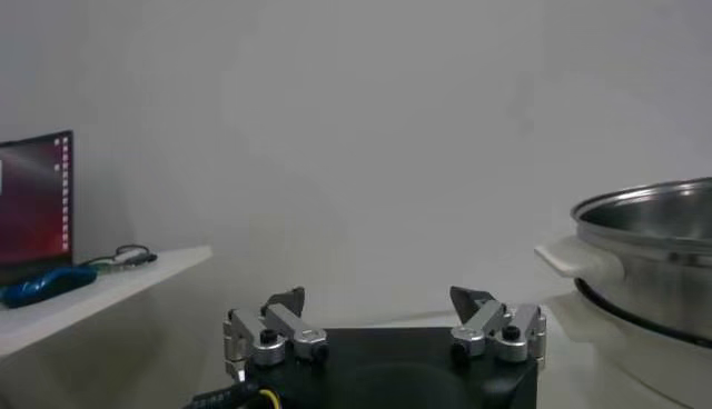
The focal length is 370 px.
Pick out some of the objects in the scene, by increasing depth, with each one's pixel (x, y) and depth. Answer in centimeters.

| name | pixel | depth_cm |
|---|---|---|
| stainless steel pot | [644, 251] | 26.5 |
| white electric cooker | [638, 260] | 27.2 |
| white shelf | [22, 327] | 33.3 |
| blue computer mouse | [57, 281] | 43.3 |
| black cable | [147, 256] | 56.7 |
| computer monitor | [36, 173] | 68.3 |

